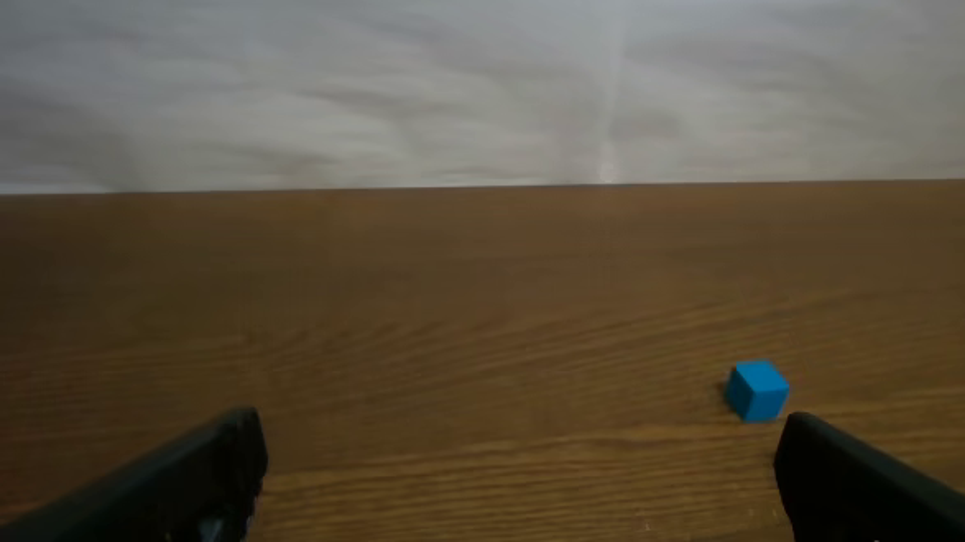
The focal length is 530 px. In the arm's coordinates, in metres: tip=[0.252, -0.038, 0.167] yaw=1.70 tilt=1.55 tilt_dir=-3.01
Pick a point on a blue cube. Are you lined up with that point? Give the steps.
Blue cube: pixel (758, 386)
Going straight down, the gripper lands: below the image
Gap right in the image ~ 0.151 m
Gap up in the image ~ 0.195 m
Image right, in the arm's axes = (cos(yaw), sin(yaw)) = (cos(1.70), sin(1.70)) = (-0.129, 0.992)
Image up, in the arm's axes = (-sin(yaw), cos(yaw)) = (-0.992, -0.129)
Move = gap right * image right + gap up * image up = 0.151 * (-0.129, 0.992) + 0.195 * (-0.992, -0.129) = (-0.213, 0.125) m
New position = tip + move = (0.252, -0.038) + (-0.213, 0.125) = (0.039, 0.087) m
Distance to move = sqrt((-0.213)**2 + 0.125**2) = 0.247 m
Lined up (within 0.02 m)? 0.247 >= 0.02, so no
